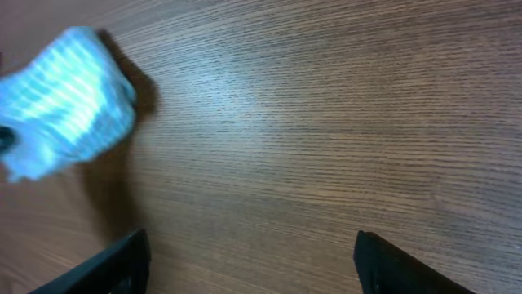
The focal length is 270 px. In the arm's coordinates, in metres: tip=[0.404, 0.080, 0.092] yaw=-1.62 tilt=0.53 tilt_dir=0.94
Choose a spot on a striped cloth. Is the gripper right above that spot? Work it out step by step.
Striped cloth: pixel (68, 97)
Where the gripper would land: (323, 176)
Error right in the picture ~ -0.236 m
Error up in the picture ~ 0.055 m
Picture right, in the arm's axes = (cos(yaw), sin(yaw)) = (cos(-1.62), sin(-1.62)) = (-0.049, -0.999)
Picture up, in the arm's axes = (-sin(yaw), cos(yaw)) = (0.999, -0.049)
Move = error right * picture right + error up * picture up = -0.236 * (-0.049, -0.999) + 0.055 * (0.999, -0.049) = (0.067, 0.233) m
Goal = tip + move = (0.404, 0.080) + (0.067, 0.233) = (0.471, 0.313) m
Distance to move = sqrt(0.067**2 + 0.233**2) = 0.242 m
Lined up (within 0.02 m)? 0.242 >= 0.02, so no
